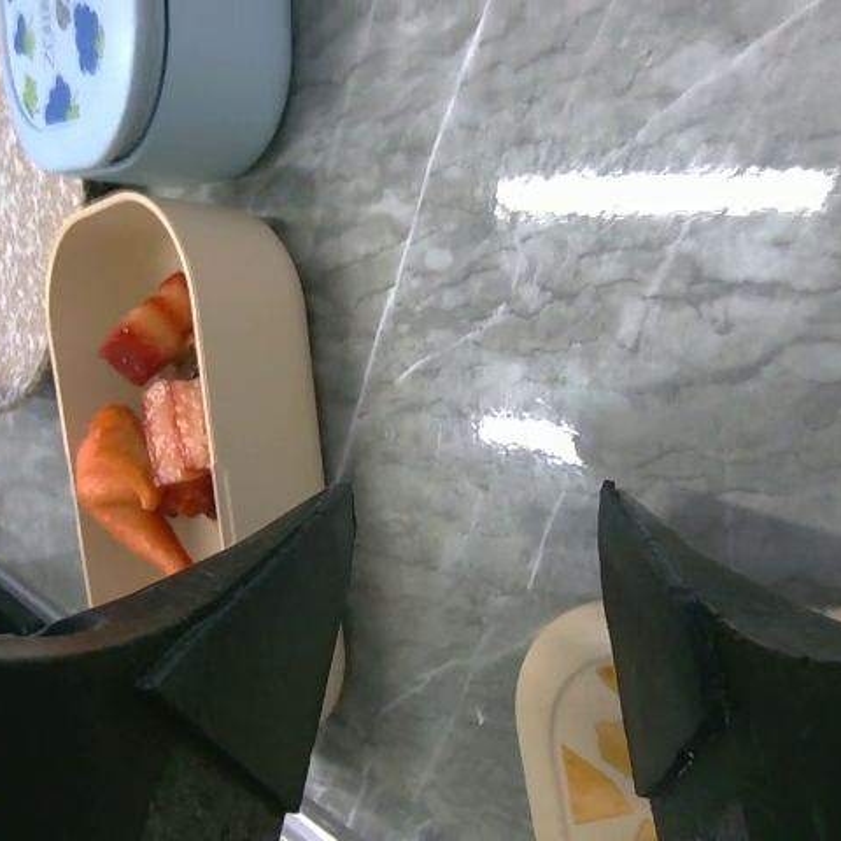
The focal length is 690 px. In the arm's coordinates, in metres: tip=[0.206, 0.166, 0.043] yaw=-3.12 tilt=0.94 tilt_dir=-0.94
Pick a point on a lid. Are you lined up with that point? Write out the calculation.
Lid: pixel (598, 773)
Where the gripper would land, going straight down: (560, 473)
Gap right in the image ≈ 0.018 m
Gap up in the image ≈ -0.070 m
Image right, in the arm's axes = (cos(yaw), sin(yaw)) = (cos(-3.12), sin(-3.12)) = (-1.000, -0.022)
Image up, in the arm's axes = (-sin(yaw), cos(yaw)) = (0.022, -1.000)
Move = gap right · image right + gap up · image up = 0.018 · (-1.000, -0.022) + (-0.070) · (0.022, -1.000) = (-0.020, 0.070) m
New position = tip + move = (0.206, 0.166) + (-0.020, 0.070) = (0.186, 0.236) m
Distance to move = √((-0.020)² + 0.070²) = 0.073 m
Lined up (within 0.02 m)? 0.073 ≥ 0.02, so no
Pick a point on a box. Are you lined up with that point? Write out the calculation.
Box: pixel (265, 386)
Where the gripper would land, going straight down: (560, 473)
Gap right in the image ≈ -0.087 m
Gap up in the image ≈ 0.019 m
Image right, in the arm's axes = (cos(yaw), sin(yaw)) = (cos(-3.12), sin(-3.12)) = (-1.000, -0.022)
Image up, in the arm's axes = (-sin(yaw), cos(yaw)) = (0.022, -1.000)
Move = gap right · image right + gap up · image up = -0.087 · (-1.000, -0.022) + 0.019 · (0.022, -1.000) = (0.087, -0.017) m
New position = tip + move = (0.206, 0.166) + (0.087, -0.017) = (0.293, 0.149) m
Distance to move = √(0.087² + (-0.017)²) = 0.089 m
Lined up (within 0.02 m)? 0.089 ≥ 0.02, so no
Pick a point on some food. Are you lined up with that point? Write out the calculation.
Food: pixel (151, 438)
Where the gripper would land, going straight down: (560, 473)
Gap right in the image ≈ -0.126 m
Gap up in the image ≈ 0.001 m
Image right, in the arm's axes = (cos(yaw), sin(yaw)) = (cos(-3.12), sin(-3.12)) = (-1.000, -0.022)
Image up, in the arm's axes = (-sin(yaw), cos(yaw)) = (0.022, -1.000)
Move = gap right · image right + gap up · image up = -0.126 · (-1.000, -0.022) + 0.001 · (0.022, -1.000) = (0.126, 0.002) m
New position = tip + move = (0.206, 0.166) + (0.126, 0.002) = (0.332, 0.168) m
Distance to move = √(0.126² + 0.002²) = 0.126 m
Lined up (within 0.02 m)? 0.126 ≥ 0.02, so no
